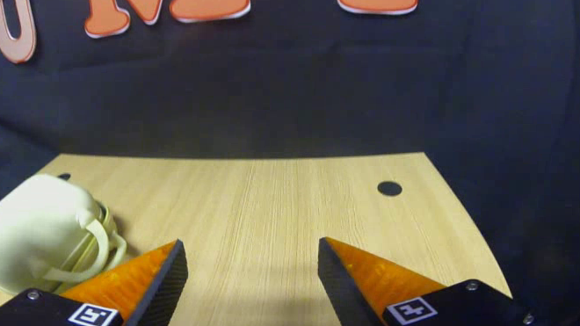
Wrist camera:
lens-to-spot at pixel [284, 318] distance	340 mm
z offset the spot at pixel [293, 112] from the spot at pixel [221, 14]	159 mm
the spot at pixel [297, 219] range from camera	519 mm
